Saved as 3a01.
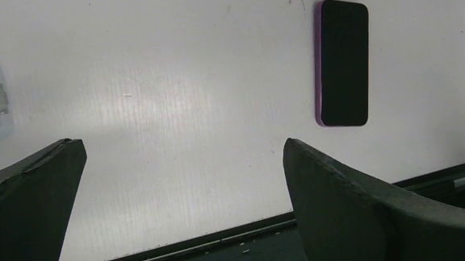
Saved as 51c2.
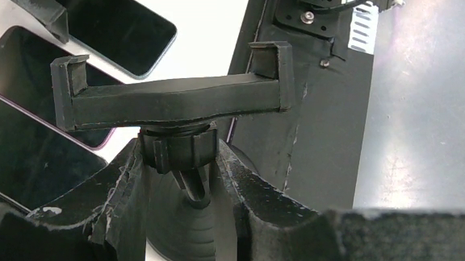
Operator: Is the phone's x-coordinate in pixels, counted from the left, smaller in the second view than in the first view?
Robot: yes
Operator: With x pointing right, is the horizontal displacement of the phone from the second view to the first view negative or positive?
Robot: positive
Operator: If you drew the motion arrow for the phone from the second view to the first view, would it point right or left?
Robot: right
